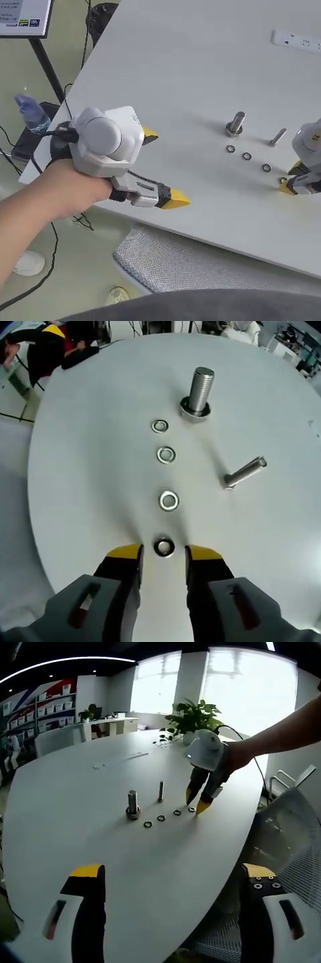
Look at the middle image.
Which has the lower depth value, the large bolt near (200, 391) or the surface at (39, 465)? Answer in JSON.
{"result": "large bolt near (200, 391)"}
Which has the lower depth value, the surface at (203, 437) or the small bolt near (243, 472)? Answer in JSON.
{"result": "small bolt near (243, 472)"}
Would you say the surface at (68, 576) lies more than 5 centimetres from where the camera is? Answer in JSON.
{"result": true}
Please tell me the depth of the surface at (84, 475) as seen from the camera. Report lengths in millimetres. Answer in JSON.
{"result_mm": 142}
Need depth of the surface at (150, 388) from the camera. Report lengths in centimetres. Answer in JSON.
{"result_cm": 17}
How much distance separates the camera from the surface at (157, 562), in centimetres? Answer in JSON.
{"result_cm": 12}
